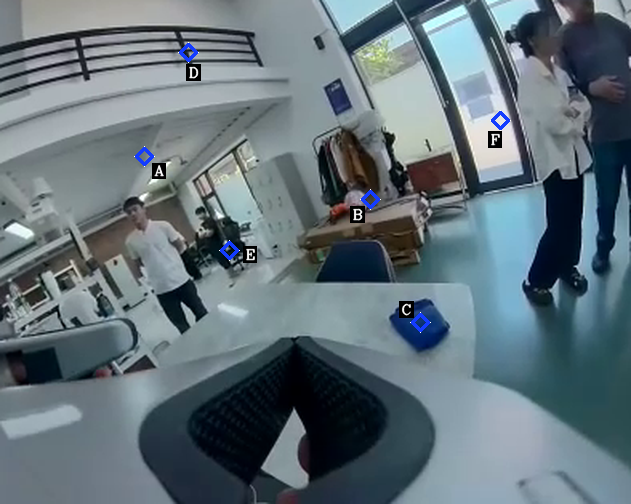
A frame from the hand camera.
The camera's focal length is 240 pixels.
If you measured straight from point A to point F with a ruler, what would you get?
roughly 4.80 m

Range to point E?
Around 5.12 m.

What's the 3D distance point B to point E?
Just about 3.37 m.

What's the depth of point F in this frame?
The depth is 2.21 m.

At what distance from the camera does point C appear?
The camera is 0.56 m from point C.

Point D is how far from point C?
Straight line: 3.60 m.

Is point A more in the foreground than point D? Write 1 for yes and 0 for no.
0

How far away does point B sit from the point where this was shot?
Maybe 3.08 m.

